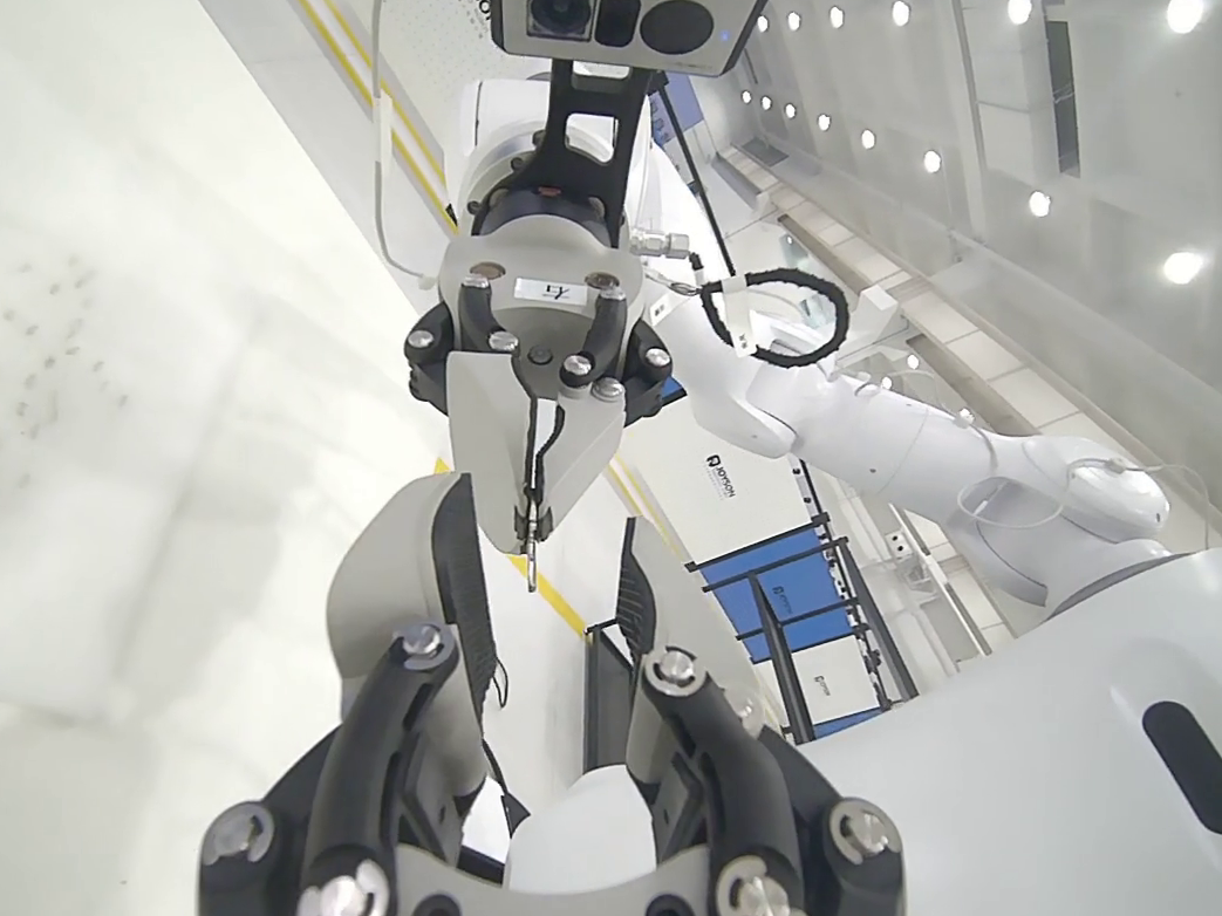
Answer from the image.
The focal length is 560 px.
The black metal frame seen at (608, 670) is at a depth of 2.313 m.
